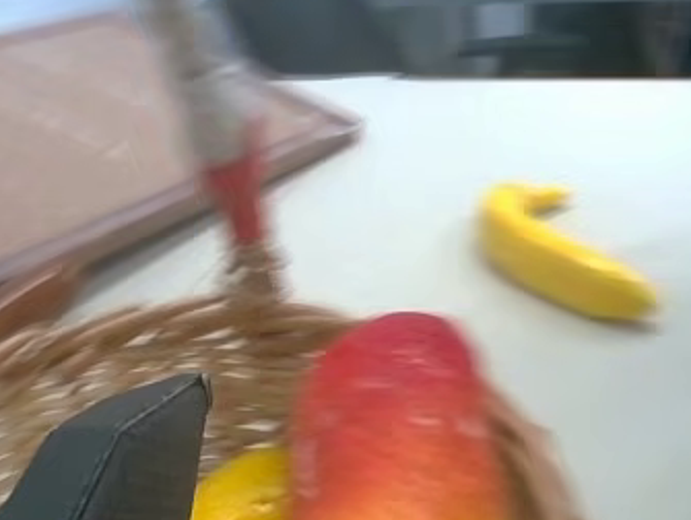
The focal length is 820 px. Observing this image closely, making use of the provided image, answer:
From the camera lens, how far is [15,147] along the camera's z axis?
23.06 inches

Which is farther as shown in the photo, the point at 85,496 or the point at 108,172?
the point at 108,172

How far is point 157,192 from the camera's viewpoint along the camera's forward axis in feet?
1.830

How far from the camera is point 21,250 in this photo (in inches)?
19.36

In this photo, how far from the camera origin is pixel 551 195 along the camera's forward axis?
50.2cm

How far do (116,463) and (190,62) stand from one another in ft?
0.542

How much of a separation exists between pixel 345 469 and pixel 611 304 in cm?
26.0

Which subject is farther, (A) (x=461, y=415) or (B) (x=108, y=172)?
(B) (x=108, y=172)

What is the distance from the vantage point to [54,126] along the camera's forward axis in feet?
2.010

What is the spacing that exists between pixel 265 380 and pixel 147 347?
0.040 metres

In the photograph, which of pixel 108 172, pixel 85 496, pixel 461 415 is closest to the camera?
pixel 85 496

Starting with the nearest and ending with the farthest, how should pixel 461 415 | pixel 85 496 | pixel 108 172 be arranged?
pixel 85 496, pixel 461 415, pixel 108 172

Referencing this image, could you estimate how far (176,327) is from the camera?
0.894 feet

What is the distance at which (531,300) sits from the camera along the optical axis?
42.4 cm

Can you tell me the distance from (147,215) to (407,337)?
14.41 inches

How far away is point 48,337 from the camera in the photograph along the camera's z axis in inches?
10.30

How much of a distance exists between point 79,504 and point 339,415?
4.97 inches

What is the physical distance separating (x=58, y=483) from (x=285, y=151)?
559 millimetres

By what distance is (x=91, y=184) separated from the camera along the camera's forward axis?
558 millimetres

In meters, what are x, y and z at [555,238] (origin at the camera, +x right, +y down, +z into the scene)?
(0.111, -0.011, 0.429)

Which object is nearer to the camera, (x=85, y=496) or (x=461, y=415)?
(x=85, y=496)

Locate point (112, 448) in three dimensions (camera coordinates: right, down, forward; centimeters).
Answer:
(-2.1, 1.7, 7.4)

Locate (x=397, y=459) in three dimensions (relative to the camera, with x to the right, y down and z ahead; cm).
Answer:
(1.1, 4.3, 17.1)
